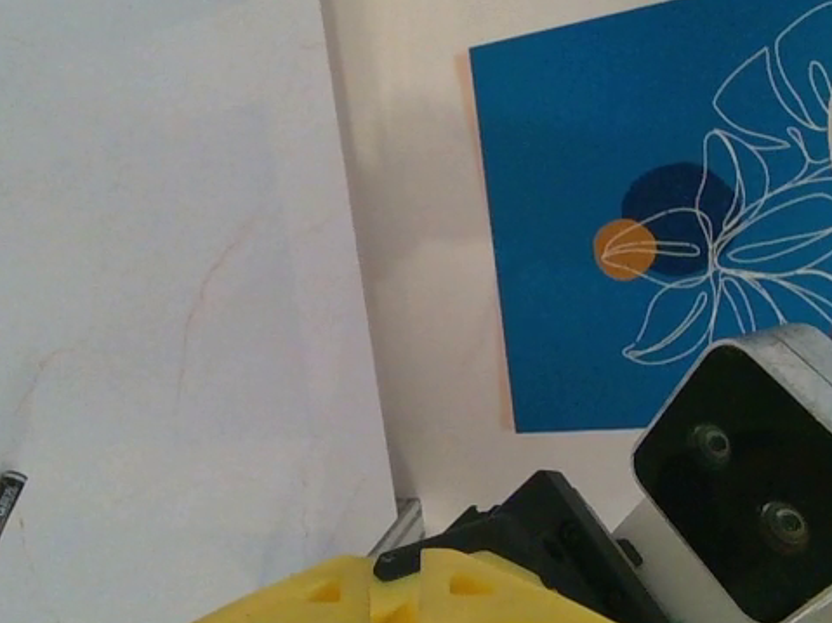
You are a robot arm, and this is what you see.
| the battery at 11,483 distance from fingertips (cm) | 27.4 |
